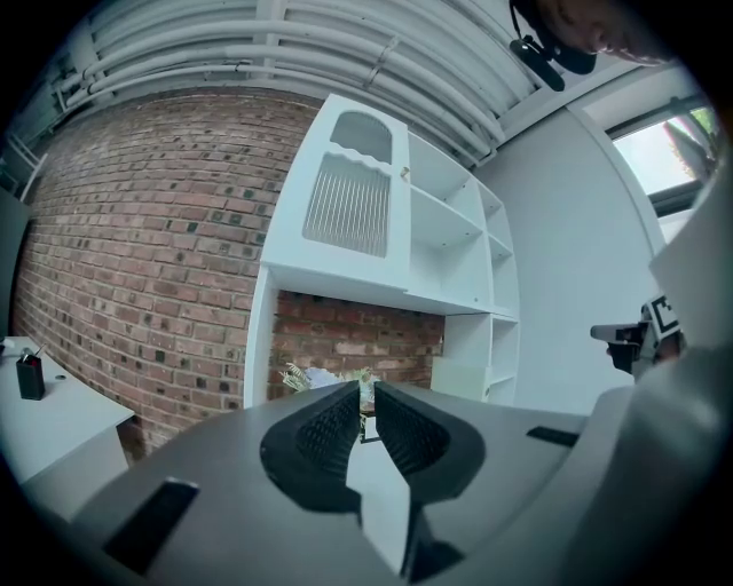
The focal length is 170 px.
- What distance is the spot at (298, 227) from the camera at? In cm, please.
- approx. 30.7 centimetres
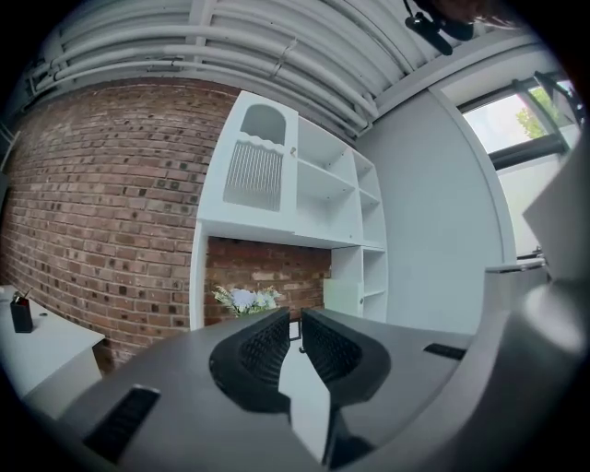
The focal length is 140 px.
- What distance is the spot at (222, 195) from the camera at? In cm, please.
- approx. 37.9 centimetres
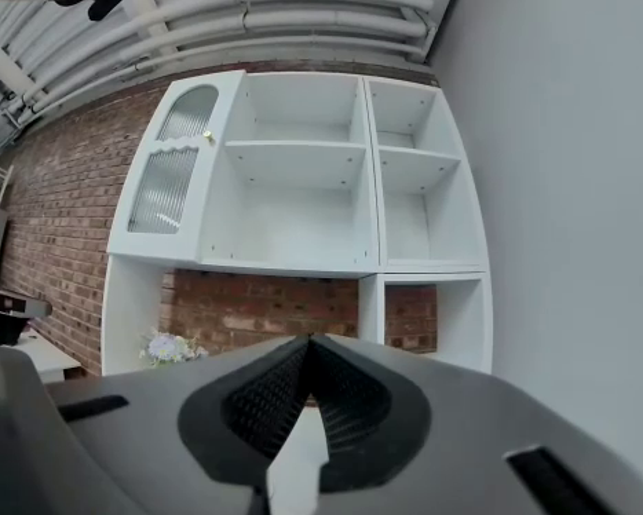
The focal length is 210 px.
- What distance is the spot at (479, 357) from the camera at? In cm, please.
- approx. 45.1 centimetres
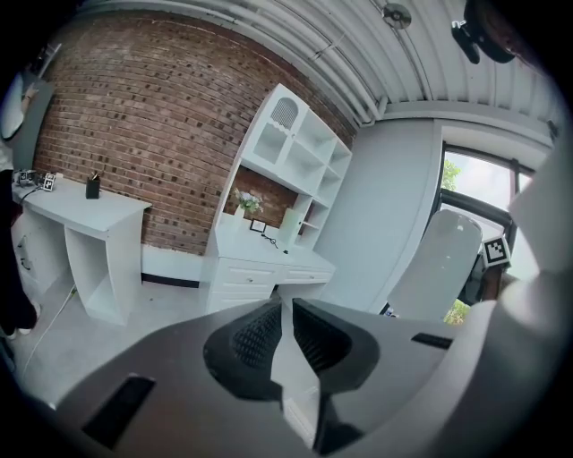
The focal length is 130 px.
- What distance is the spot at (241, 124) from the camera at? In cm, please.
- approx. 98.7 centimetres
